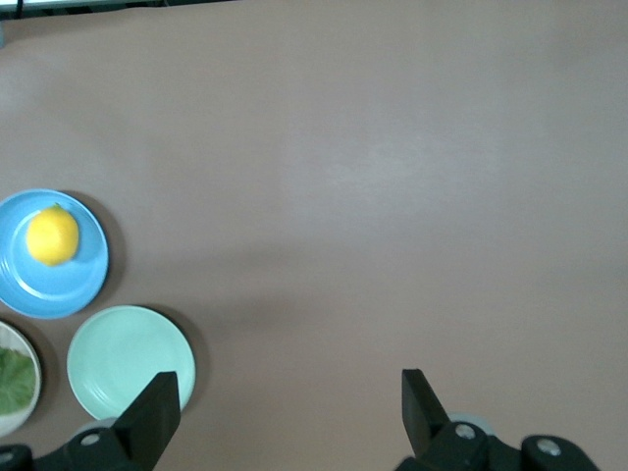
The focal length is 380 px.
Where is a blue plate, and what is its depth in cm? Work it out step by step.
Position in the image: (42, 291)
Opposite edges: (53, 190), (53, 317)
Size in the image = 317 - 190 = 127 px
Actual size ≈ 19.4 cm
Depth = focal length * actual size / size in the image = 380 * 19.4 / 127 = 58.0 cm
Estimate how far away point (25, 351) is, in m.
0.581
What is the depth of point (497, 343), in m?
0.587
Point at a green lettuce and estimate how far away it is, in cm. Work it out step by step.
Position in the image: (16, 365)
Opposite edges: (17, 351), (17, 410)
Size in the image = 410 - 351 = 59 px
Actual size ≈ 9.1 cm
Depth = focal length * actual size / size in the image = 380 * 9.1 / 59 = 58.6 cm
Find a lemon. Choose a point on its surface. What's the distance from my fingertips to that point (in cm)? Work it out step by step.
Where the fingertips would meet: pixel (291, 375), depth ≈ 16.4 cm
Lemon: pixel (53, 230), depth ≈ 53.7 cm
Forward = object depth - fingertip depth = 53.7 - 16.4 = 37.3 cm
Right of the fingertips ≈ -36.5 cm
Down from the fingertips ≈ -7.0 cm
Total distance = sqrt(forward^2 + right^2 + down^2) = sqrt(37.3^2 + (-36.5)^2 + (-7.0)^2) = 52.7 cm
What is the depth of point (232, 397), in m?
0.607
